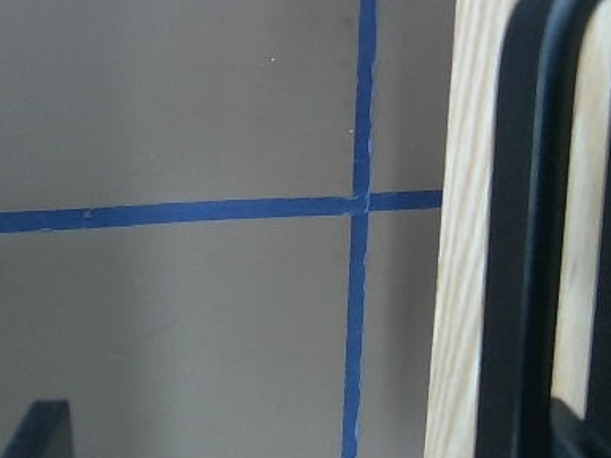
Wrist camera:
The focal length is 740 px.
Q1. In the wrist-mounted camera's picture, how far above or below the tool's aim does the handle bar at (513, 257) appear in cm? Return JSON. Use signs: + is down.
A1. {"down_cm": -4.2}

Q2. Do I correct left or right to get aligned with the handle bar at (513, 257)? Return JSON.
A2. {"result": "right"}

